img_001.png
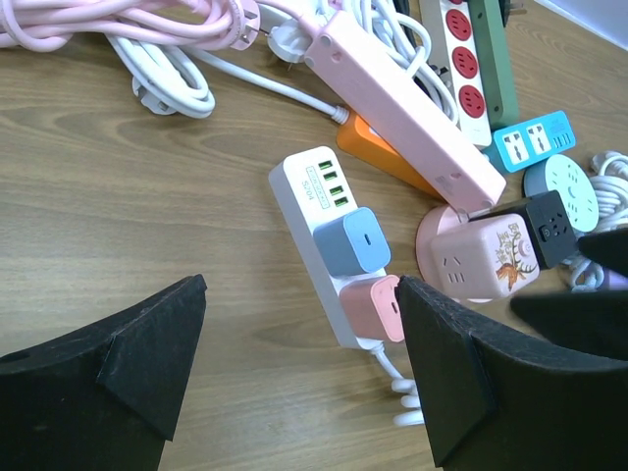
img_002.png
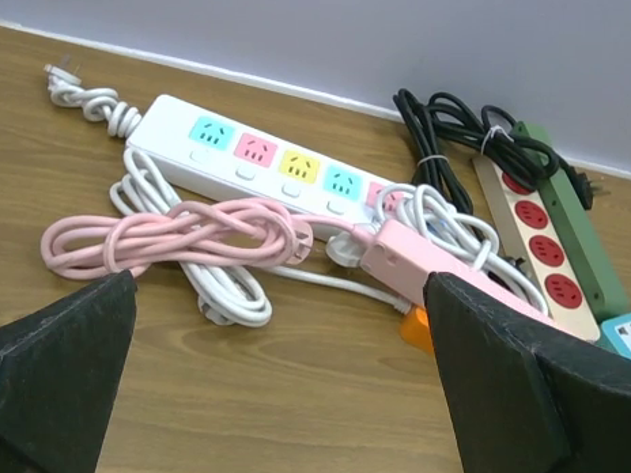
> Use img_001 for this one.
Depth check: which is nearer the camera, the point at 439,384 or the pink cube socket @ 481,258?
the point at 439,384
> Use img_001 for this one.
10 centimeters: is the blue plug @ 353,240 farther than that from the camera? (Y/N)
Y
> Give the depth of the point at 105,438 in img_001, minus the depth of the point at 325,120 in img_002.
-50.7 centimeters
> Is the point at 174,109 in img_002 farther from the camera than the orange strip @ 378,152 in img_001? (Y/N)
Y
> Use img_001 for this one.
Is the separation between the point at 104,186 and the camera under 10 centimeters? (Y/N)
N
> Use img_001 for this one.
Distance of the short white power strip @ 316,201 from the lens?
28.9 centimeters
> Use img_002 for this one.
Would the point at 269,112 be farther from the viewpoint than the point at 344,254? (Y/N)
Y
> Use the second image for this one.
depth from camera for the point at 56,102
46.9 centimeters
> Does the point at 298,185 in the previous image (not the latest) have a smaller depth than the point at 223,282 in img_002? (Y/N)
Y
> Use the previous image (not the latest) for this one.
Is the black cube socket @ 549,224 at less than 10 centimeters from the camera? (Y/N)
N
